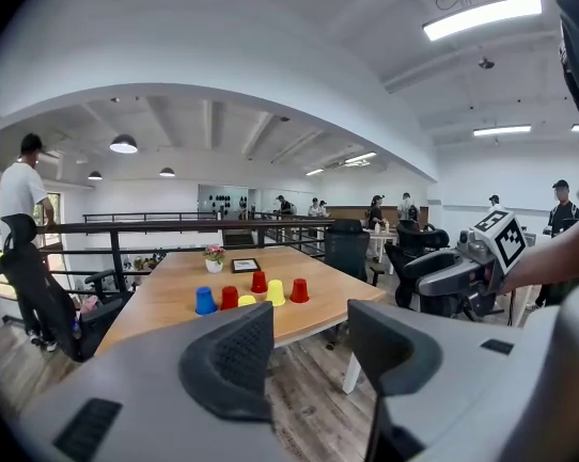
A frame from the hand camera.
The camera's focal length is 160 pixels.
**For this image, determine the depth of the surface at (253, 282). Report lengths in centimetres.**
64.7 centimetres

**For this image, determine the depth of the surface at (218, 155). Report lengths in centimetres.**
528.2 centimetres

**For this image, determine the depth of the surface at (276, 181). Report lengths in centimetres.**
563.5 centimetres

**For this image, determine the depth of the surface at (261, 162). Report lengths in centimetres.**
575.1 centimetres

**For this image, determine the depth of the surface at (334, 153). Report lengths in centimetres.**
504.4 centimetres

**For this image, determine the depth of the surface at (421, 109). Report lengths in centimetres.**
211.0 centimetres

